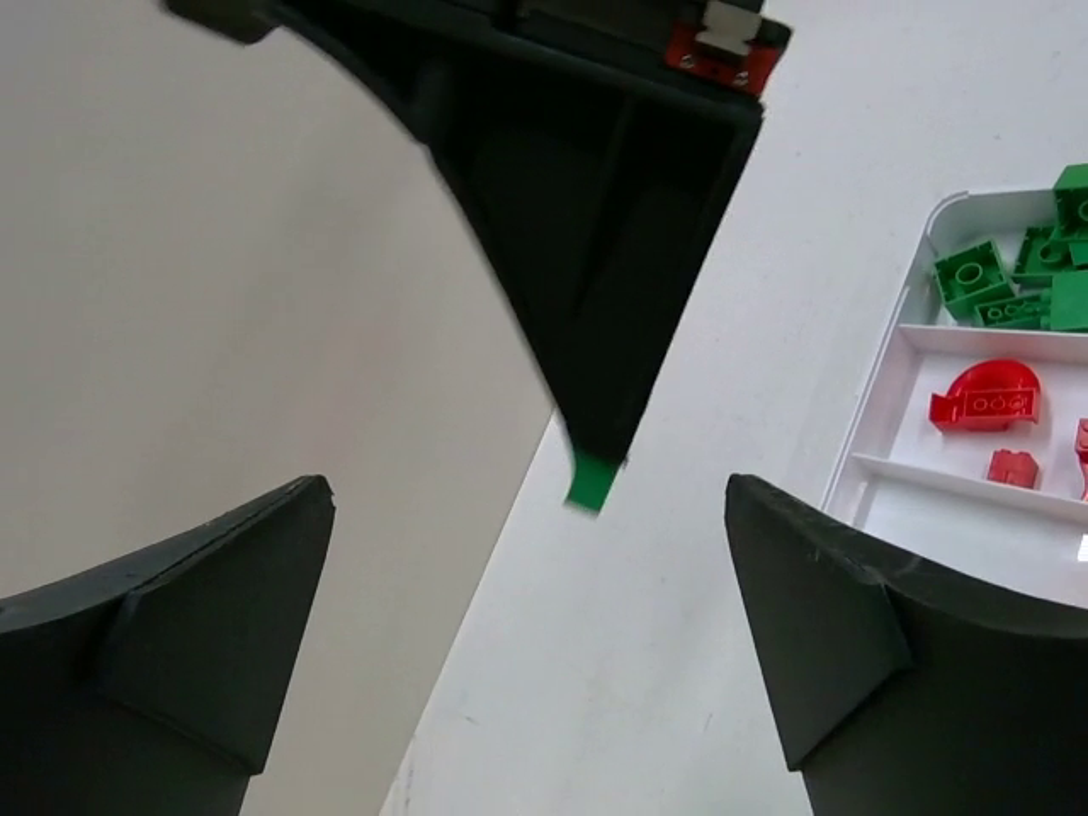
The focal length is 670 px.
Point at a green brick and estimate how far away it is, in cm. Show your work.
Location: (1044, 255)
Edges: (1037, 286), (1054, 236)
Apparent span = sqrt((1054 - 1037)**2 + (286 - 236)**2) = 53 px
Physical span ~ 2.6 cm
Distance from the camera = focal length * physical span / apparent span = 670 * 2.6 / 53 = 32.9 cm
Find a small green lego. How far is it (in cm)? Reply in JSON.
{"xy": [1029, 310], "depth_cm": 34.9}
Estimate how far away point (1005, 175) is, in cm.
41.1
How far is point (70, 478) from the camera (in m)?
0.405
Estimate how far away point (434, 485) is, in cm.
56.9
